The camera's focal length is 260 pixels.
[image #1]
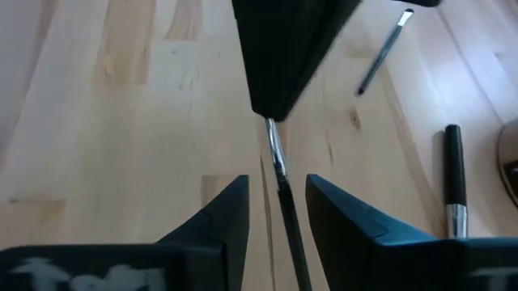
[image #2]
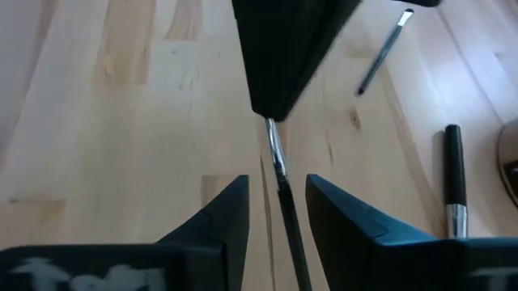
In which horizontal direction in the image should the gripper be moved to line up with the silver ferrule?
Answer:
Right.
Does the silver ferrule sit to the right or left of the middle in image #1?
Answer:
Right.
